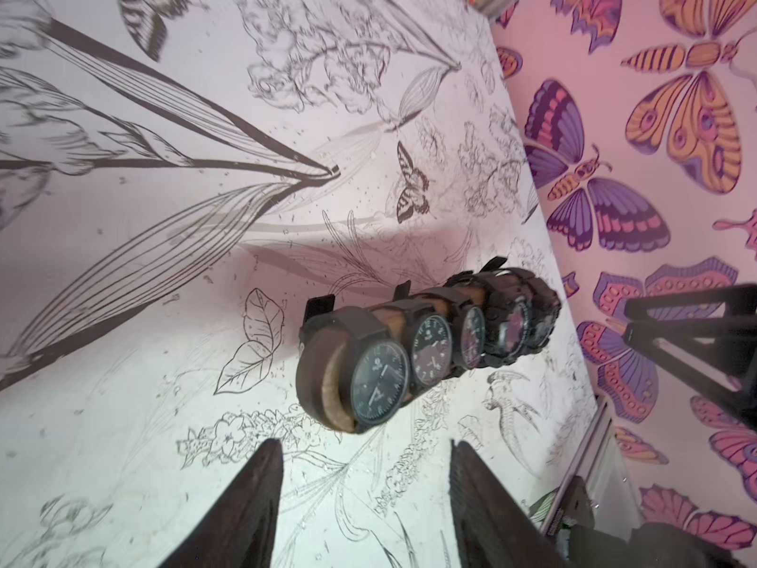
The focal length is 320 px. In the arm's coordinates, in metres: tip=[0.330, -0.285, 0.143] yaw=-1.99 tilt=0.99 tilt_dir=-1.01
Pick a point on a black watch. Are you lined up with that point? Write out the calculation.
Black watch: at (373, 383)
Going straight down, the gripper lands at: (227, 422)
Offset right in the image ≈ 0.037 m
Offset up in the image ≈ 0.020 m
Image right, in the arm's axes = (cos(yaw), sin(yaw)) = (cos(-1.99), sin(-1.99)) = (-0.407, -0.913)
Image up, in the arm's axes = (-sin(yaw), cos(yaw)) = (0.913, -0.407)
Move = offset right × image right + offset up × image up = 0.037 × (-0.407, -0.913) + 0.020 × (0.913, -0.407) = (0.003, -0.042) m
Goal = tip + move = (0.330, -0.285) + (0.003, -0.042) = (0.333, -0.327) m
Length of the move = √(0.003² + (-0.042)²) = 0.042 m
Lined up (within 0.02 m)? 0.042 ≥ 0.02, so no
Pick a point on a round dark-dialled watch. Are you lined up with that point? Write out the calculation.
Round dark-dialled watch: at (467, 318)
Going straight down, the gripper lands at: (227, 422)
Offset right in the image ≈ 0.110 m
Offset up in the image ≈ 0.057 m
Image right, in the arm's axes = (cos(yaw), sin(yaw)) = (cos(-1.99), sin(-1.99)) = (-0.407, -0.913)
Image up, in the arm's axes = (-sin(yaw), cos(yaw)) = (0.913, -0.407)
Move = offset right × image right + offset up × image up = 0.110 × (-0.407, -0.913) + 0.057 × (0.913, -0.407) = (0.007, -0.124) m
Goal = tip + move = (0.330, -0.285) + (0.007, -0.124) = (0.337, -0.409) m
Length of the move = √(0.007² + (-0.124)²) = 0.124 m
Lined up (within 0.02 m)? 0.124 ≥ 0.02, so no
